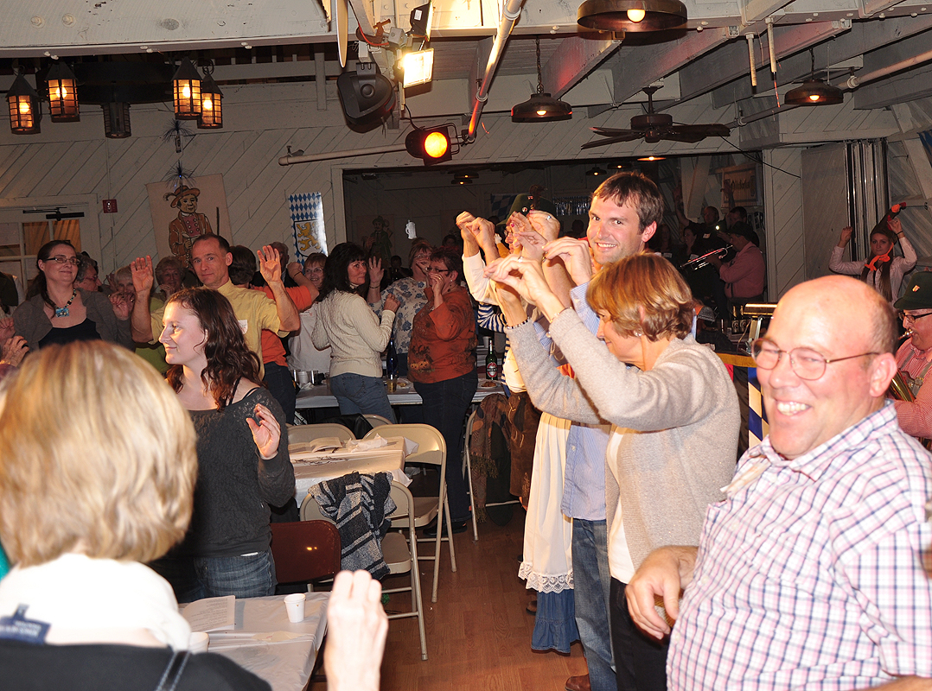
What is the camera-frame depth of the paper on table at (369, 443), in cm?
432.0
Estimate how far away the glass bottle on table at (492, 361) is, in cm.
580.5
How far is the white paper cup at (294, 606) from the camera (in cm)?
209.0
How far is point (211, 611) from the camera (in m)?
2.125
